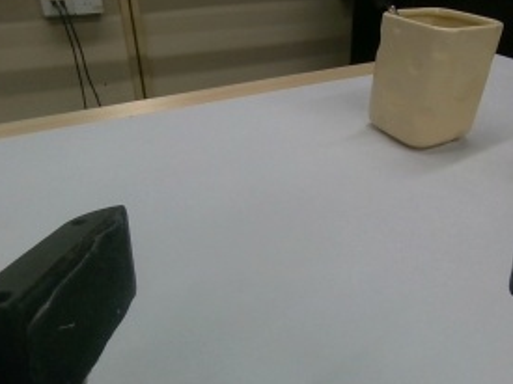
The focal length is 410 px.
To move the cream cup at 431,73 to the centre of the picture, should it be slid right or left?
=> Left
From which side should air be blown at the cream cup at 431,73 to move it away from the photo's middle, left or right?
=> Left
